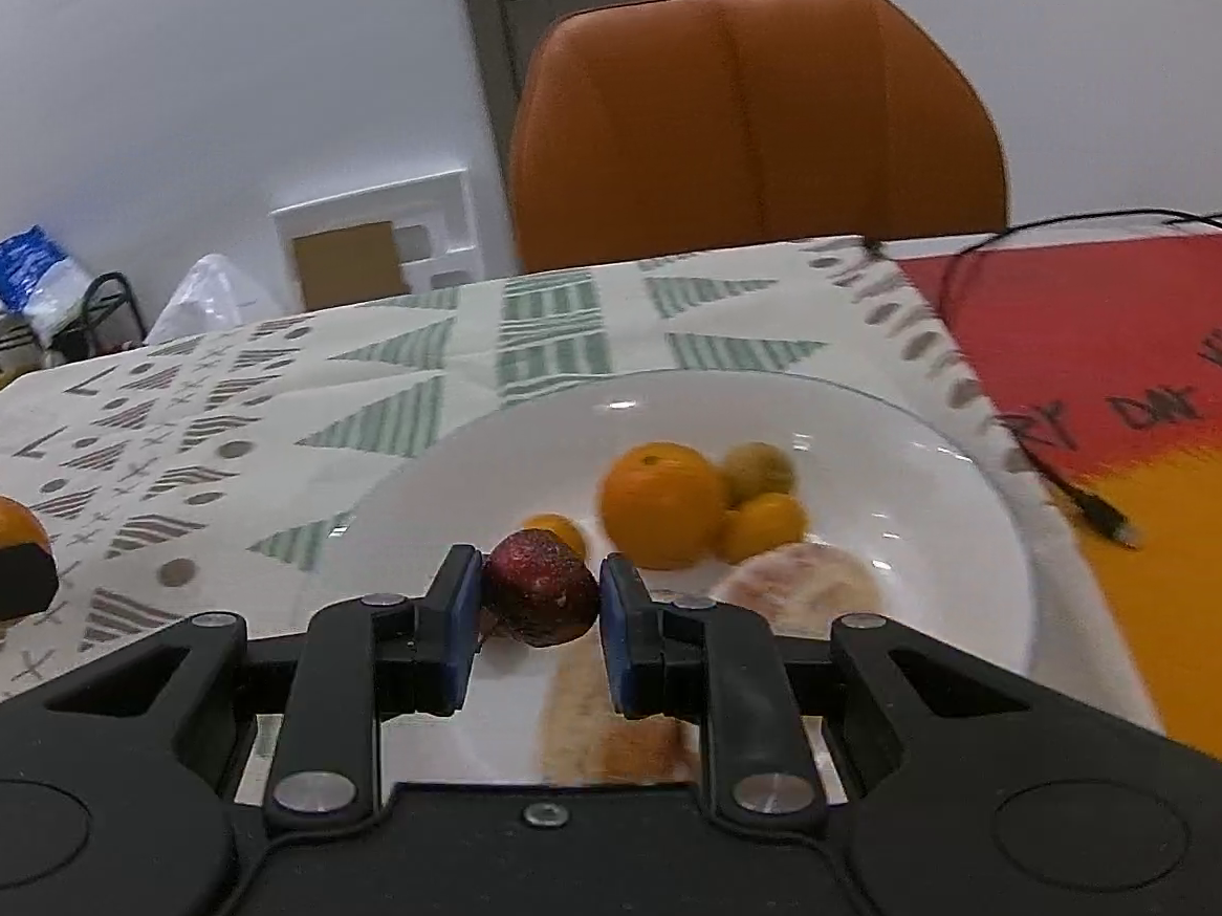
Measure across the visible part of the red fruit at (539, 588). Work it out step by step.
Physical span ≈ 2.2 cm
Endpoints: (521, 527), (557, 645)
Span in the image = sqrt((557 - 521)^2 + (645 - 527)^2) = 123 px
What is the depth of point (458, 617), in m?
0.10
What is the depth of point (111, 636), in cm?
26.7
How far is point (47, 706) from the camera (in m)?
0.06
